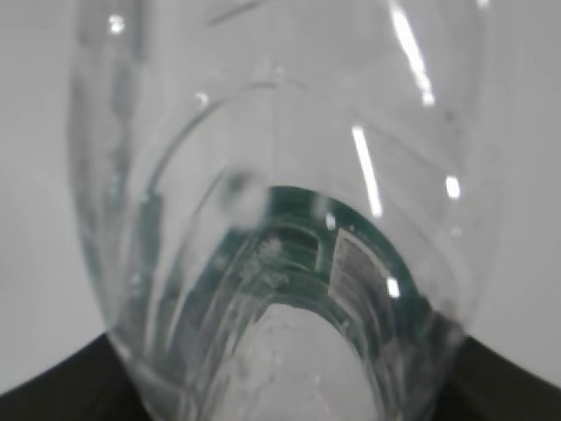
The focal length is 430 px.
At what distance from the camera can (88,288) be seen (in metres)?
0.355

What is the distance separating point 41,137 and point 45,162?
0.017 metres

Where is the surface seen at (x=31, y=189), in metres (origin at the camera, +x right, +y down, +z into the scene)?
(-0.159, -0.003, 0.276)

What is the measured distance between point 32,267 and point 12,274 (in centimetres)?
1.7

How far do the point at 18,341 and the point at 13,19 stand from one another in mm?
199

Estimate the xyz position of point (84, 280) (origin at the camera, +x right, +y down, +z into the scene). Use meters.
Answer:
(-0.159, 0.069, 0.348)

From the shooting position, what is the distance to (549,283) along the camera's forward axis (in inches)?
11.58

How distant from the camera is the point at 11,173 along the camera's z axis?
0.844 ft

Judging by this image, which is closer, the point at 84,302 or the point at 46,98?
the point at 46,98

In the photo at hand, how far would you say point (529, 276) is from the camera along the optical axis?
0.298m

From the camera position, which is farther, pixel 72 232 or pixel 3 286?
pixel 72 232

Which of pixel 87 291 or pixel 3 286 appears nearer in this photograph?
pixel 3 286

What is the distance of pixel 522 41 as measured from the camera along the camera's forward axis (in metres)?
0.305

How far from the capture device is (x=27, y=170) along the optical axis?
0.269 meters

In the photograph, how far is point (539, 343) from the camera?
294 mm

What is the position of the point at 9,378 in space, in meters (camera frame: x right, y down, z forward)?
(-0.176, 0.118, 0.278)

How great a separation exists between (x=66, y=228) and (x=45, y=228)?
0.071 ft

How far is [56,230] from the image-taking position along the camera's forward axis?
1.000 feet

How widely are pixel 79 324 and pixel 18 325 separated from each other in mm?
71

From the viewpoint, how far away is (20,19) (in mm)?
246

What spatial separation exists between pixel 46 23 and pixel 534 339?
14.87 inches
